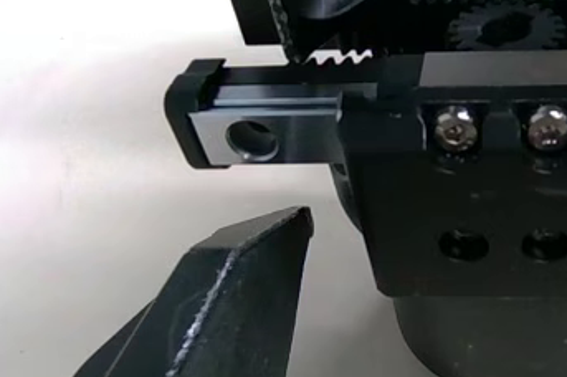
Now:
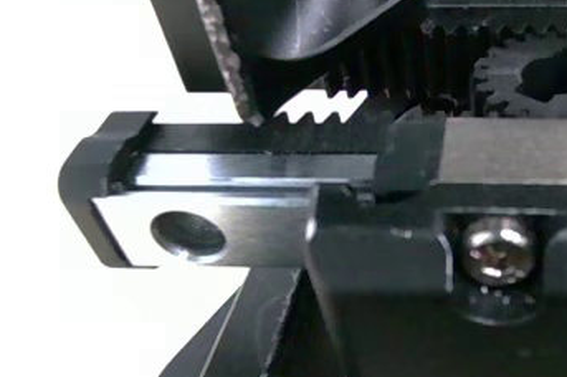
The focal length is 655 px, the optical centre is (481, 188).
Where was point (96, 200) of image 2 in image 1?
[191, 115]
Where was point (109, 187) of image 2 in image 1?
[199, 106]
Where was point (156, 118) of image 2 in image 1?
[225, 63]
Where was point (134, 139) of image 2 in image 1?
[212, 76]
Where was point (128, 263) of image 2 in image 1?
[208, 164]
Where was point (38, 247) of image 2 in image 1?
[100, 196]
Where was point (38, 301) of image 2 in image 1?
[104, 238]
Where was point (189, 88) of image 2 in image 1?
[247, 42]
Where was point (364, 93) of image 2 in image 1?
[369, 51]
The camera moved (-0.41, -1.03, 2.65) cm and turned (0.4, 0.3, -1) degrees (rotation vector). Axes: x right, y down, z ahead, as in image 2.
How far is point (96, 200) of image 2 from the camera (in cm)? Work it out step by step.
Match in image 1: (191, 115)
Lens distortion: small
With the camera's turn undone = (191, 115) rotated by (-0.4, -0.3, 1) degrees = (188, 114)
Parallax in x = 188 - 96 = 92 px
Pixels from centre = 188 - 481 = -293 px
Depth = (focal length × move right - pixels from centre × move ahead) / parallax = (655 × (-0.41) - (-293) × 2.65) / 92 = (-268.55 - (-776.45)) / 92 = 507.9 / 92 = 5.5 cm
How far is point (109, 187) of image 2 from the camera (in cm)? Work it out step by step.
Match in image 1: (199, 106)
Lens distortion: small
With the camera's turn undone = (199, 106) rotated by (-0.4, -0.3, 1) degrees = (197, 106)
Parallax in x = 197 - 109 = 88 px
Pixels from centre = 197 - 481 = -284 px
Depth = (focal length × move right - pixels from centre × move ahead) / parallax = (655 × (-0.41) - (-284) × 2.65) / 88 = (-268.55 - (-752.6)) / 88 = 484.05 / 88 = 5.5 cm
